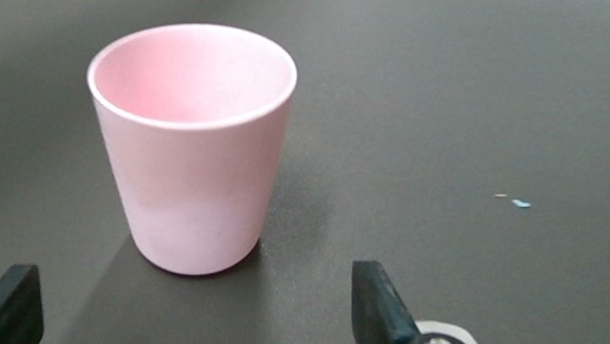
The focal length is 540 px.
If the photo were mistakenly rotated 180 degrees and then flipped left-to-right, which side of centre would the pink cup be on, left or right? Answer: Left.
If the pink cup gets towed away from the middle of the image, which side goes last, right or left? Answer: Right.
